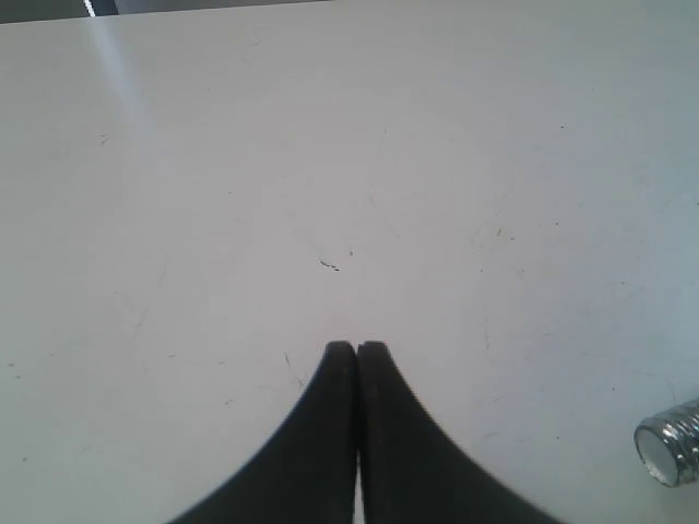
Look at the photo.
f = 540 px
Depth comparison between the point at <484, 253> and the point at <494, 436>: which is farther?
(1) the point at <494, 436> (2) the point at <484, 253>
2
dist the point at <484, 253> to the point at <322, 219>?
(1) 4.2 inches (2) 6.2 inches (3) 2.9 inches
1
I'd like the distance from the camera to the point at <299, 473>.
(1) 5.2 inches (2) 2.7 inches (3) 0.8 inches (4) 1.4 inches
2
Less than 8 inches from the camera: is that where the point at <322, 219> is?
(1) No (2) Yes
1
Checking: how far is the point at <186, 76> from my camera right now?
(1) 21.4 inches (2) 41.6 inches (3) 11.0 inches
1
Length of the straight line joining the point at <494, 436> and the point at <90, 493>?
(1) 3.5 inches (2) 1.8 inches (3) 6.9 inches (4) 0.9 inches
3
